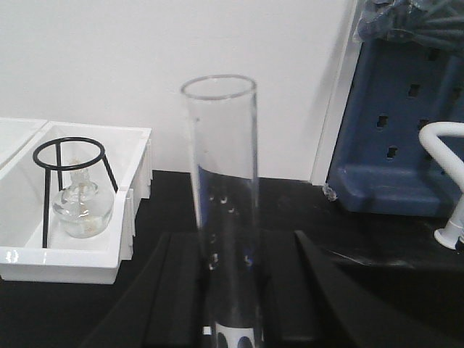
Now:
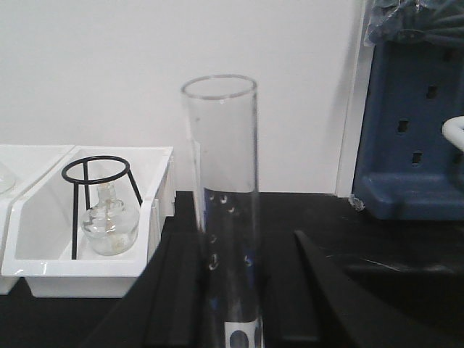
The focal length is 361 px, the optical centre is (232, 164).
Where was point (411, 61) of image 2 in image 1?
[397, 58]
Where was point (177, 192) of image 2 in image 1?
[154, 172]
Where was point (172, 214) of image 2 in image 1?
[147, 196]
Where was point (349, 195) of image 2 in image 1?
[323, 184]
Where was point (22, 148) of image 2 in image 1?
out of view
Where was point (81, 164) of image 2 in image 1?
[54, 146]
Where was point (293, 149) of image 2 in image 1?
[273, 136]
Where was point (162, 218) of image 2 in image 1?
[138, 201]
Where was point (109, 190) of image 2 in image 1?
[82, 174]
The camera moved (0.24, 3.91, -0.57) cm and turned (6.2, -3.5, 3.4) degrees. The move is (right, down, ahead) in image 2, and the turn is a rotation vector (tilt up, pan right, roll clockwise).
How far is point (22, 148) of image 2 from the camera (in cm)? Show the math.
In image 1: out of view, so can't triangulate
Depth ≈ 57.6 cm
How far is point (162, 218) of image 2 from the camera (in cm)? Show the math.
In image 1: (138, 201)
Lens distortion: small
Corrected for the turn = (138, 201) rotated by (-6.2, 3.5, -3.4) degrees = (163, 245)
Disparity in y = 245 - 218 = 27 px
Pixels from centre = 245 - 164 = 81 px
Depth = (focal length · move down - pixels from centre · move ahead) / disparity = (361 · 3.91 - 81 · (-0.57)) / 27 = (1411.51 - (-46.17)) / 27 = 1457.68 / 27 = 54.0 cm
